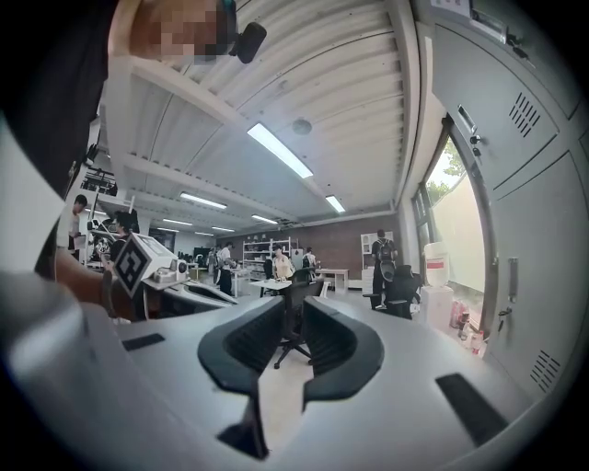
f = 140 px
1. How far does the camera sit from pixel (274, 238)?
Approx. 16.9 feet
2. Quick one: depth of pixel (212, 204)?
Approx. 10.5 feet
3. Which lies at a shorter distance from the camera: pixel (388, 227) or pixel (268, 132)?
Pixel (268, 132)
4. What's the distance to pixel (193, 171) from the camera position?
Approx. 7.8 feet
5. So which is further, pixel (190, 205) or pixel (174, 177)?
Pixel (190, 205)
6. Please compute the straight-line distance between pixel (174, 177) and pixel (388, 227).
Approx. 18.7 feet
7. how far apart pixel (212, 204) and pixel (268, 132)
Approx. 8.7 feet
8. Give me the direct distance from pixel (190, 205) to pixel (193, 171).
Approx. 6.2 feet
